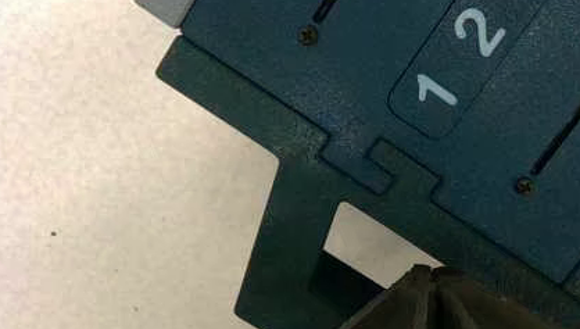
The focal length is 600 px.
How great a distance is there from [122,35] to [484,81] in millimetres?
89

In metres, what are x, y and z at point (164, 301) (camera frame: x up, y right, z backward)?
(-0.037, -0.033, -0.170)

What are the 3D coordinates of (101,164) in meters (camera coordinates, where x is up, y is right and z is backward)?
(0.000, -0.046, -0.163)

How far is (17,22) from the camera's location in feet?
0.51

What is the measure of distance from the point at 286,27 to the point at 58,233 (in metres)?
0.09

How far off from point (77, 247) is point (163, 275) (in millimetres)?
23

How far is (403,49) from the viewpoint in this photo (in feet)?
0.37

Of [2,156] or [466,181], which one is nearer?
[466,181]

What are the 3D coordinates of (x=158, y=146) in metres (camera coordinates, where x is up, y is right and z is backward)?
(0.004, -0.032, -0.161)

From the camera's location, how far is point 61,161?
163 mm

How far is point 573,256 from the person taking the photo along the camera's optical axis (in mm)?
120

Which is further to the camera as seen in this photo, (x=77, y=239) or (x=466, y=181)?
(x=77, y=239)

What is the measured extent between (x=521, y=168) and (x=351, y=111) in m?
0.04

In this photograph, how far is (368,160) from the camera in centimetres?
11.8

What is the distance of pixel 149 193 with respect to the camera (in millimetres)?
163

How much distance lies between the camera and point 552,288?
0.400 ft

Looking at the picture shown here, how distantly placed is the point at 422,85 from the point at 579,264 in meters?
0.05

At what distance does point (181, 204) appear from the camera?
0.16 metres

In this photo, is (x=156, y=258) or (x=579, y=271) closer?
(x=579, y=271)

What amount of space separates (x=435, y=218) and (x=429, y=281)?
1.3cm

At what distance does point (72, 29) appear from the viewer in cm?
15.6
